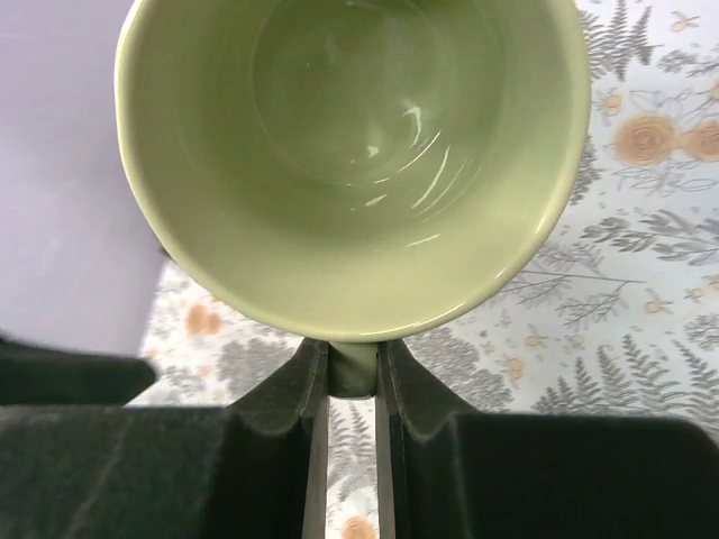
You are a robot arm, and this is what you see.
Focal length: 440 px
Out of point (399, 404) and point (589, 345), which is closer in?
Looks like point (399, 404).
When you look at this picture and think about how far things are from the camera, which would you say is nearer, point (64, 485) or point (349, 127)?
Should be point (64, 485).
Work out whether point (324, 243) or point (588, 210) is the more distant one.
Point (588, 210), it's more distant.
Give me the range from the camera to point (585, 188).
Approximately 0.353 m.
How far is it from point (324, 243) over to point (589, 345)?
My estimate is 0.281 m.
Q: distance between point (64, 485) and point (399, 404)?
0.057 m or so.
